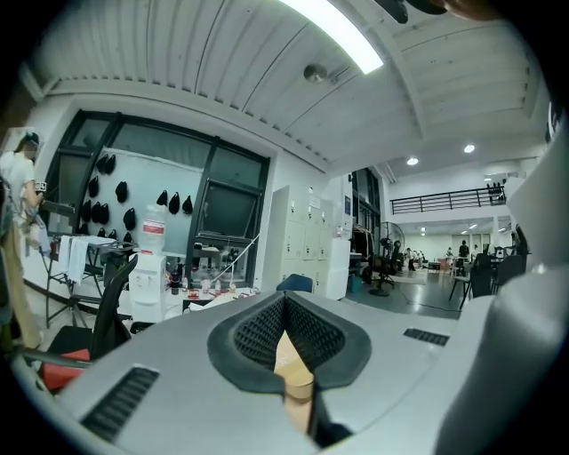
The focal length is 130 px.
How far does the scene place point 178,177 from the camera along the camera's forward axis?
68.73 inches

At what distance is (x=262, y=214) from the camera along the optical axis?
2.401 meters

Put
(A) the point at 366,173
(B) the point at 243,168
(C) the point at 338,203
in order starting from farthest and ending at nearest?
(A) the point at 366,173
(C) the point at 338,203
(B) the point at 243,168

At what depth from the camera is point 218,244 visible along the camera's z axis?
6.946 ft

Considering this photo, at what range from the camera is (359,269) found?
11.606ft

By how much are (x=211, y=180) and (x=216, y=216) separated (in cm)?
60.5

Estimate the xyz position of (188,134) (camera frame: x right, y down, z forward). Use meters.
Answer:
(-1.687, -1.630, 1.800)

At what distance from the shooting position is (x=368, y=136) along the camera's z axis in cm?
201.5

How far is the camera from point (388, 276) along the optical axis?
3421 mm

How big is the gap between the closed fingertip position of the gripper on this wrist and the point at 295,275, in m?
1.585

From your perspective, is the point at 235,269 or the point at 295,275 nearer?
the point at 295,275

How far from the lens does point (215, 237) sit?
2002mm

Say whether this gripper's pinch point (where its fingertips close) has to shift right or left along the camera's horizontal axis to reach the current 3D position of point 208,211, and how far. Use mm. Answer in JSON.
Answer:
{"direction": "left", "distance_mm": 1288}

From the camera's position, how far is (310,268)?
1.963 metres

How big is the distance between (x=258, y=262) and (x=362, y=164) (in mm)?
2882

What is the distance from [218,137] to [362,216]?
5.615 m

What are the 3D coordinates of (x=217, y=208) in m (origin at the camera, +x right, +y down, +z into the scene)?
(-1.155, -0.316, 2.162)

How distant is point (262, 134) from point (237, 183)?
1012mm

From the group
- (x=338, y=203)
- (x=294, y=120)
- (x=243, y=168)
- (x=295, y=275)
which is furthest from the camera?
(x=338, y=203)

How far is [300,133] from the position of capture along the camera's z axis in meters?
2.303

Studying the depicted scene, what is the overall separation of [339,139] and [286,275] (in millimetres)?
2662

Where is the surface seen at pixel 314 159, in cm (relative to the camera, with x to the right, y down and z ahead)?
(68.8, -155.7, 288.0)

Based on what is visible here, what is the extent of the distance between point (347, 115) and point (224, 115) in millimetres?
2003

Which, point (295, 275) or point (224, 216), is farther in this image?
point (224, 216)

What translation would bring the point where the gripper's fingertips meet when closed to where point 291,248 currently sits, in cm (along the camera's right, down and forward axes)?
(8.0, 23.6, 165.7)

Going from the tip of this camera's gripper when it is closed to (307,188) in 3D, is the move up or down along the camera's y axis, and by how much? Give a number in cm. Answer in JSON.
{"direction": "up", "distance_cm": 65.4}

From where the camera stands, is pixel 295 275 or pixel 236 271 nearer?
pixel 295 275
